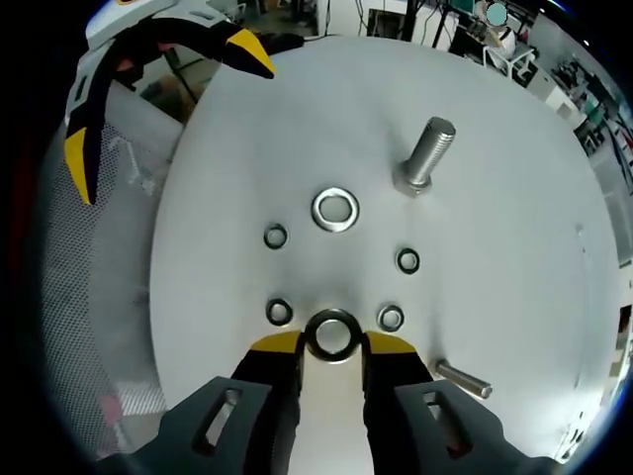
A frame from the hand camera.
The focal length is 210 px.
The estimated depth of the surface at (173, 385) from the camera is 11.4 cm.
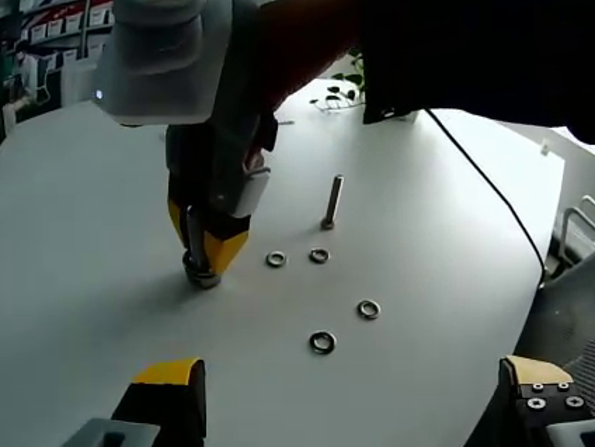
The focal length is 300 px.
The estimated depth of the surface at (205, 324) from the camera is 20.6 cm.
